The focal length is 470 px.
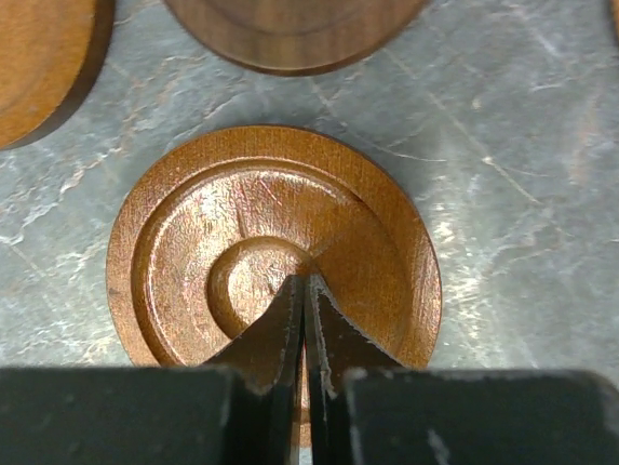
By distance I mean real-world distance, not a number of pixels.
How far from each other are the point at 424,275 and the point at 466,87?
0.056 metres

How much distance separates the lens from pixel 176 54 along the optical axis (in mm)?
145

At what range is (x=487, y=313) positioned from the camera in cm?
15.1

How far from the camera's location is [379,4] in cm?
12.8

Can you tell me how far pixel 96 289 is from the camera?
169 mm

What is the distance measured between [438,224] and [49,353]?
0.503 feet

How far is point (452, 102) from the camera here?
137mm

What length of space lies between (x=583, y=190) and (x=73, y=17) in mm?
160

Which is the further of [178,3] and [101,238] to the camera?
[101,238]

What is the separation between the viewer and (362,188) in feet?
0.438

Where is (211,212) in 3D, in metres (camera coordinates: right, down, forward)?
(-0.030, -0.006, 0.144)

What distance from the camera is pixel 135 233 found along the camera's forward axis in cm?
14.6

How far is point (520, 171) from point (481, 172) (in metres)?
0.011

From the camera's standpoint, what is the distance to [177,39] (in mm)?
144

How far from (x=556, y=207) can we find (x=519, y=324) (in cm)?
3.9

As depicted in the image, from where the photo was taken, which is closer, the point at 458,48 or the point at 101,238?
the point at 458,48

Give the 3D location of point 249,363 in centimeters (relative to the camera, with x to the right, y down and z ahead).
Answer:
(-1.0, 2.2, 7.9)

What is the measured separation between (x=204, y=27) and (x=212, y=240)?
63 mm

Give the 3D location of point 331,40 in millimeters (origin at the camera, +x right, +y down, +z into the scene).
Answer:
(6, -54, 132)

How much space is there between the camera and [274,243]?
0.475ft
